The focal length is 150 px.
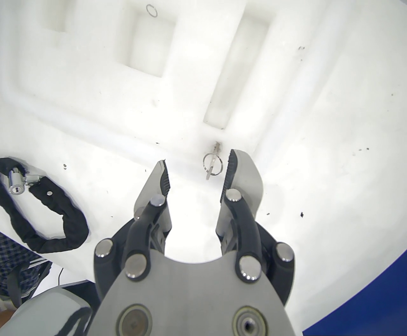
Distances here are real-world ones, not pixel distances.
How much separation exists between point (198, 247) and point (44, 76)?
0.298 meters

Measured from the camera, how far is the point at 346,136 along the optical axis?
0.515ft

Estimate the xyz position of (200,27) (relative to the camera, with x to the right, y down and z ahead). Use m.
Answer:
(0.001, -0.112, 0.123)

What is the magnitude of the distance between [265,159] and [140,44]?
160mm

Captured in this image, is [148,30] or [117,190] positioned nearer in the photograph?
[148,30]

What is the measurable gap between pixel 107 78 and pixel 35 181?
0.728 feet

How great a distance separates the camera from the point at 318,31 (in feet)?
0.362

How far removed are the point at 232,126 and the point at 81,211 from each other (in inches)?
11.33

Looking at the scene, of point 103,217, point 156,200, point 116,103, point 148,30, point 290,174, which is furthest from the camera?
point 103,217

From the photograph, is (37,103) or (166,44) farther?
(37,103)

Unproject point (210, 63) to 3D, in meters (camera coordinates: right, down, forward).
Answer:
(0.010, -0.085, 0.131)

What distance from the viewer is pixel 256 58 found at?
12.4 cm

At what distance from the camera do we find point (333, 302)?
9.82 inches

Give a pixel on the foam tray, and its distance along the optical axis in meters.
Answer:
(95, 95), 0.151 meters

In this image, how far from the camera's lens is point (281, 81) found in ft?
0.413

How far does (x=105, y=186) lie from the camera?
22.9cm

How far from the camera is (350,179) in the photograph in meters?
0.172

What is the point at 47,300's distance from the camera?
0.328 metres
